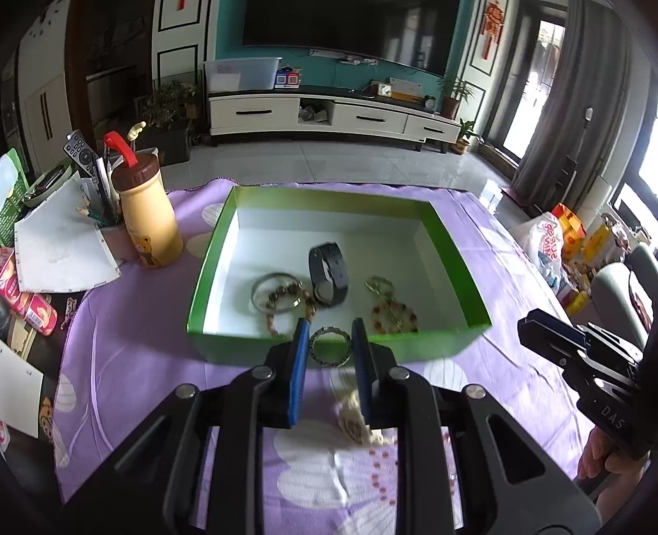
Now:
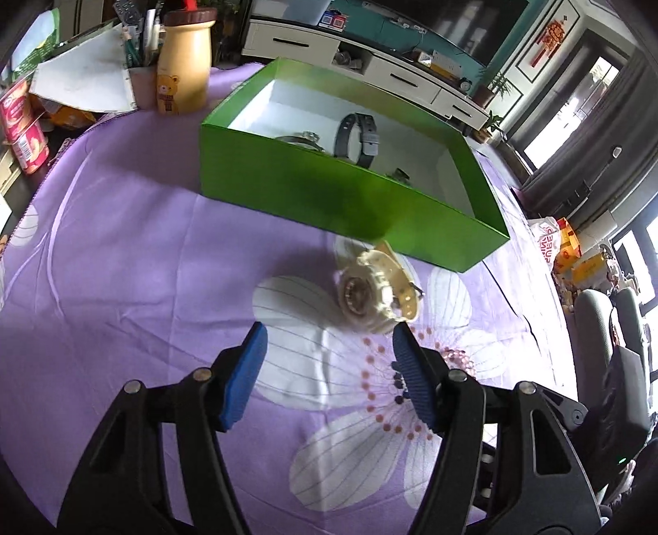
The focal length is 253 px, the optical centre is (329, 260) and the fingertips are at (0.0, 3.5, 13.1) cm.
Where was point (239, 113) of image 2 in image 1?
[212, 284]
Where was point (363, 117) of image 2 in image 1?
[327, 248]
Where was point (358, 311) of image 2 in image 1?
[358, 439]
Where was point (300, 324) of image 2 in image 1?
[315, 454]
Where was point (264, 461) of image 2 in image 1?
out of view
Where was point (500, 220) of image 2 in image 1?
[485, 311]
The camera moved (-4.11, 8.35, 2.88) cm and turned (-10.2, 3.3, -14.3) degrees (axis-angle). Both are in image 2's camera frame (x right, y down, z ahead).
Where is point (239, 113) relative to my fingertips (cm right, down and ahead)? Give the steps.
Same point in image 1: (212, 284)
Lens distortion: too large to triangulate
Depth by eye ≈ 20.3 cm
Right of the camera ≈ -8.7 cm
Down from the camera ≈ -14.2 cm
Offset = (right, down, depth) - fingertips = (-8.7, -14.2, 20.3) - (0.0, 3.5, 13.1) = (-8.7, -17.7, 7.2) cm
Would the fingertips close on that exact spot? no
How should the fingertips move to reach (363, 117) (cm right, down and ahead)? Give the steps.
Same point in image 1: (327, 248)
Lens distortion: too large to triangulate
Depth by eye ≈ 21.9 cm
Right of the camera ≈ 3.4 cm
Down from the camera ≈ -14.1 cm
Offset = (right, down, depth) - fingertips = (3.4, -14.1, 21.9) - (0.0, 3.5, 13.1) = (3.4, -17.6, 8.8) cm
Would the fingertips close on that exact spot? no
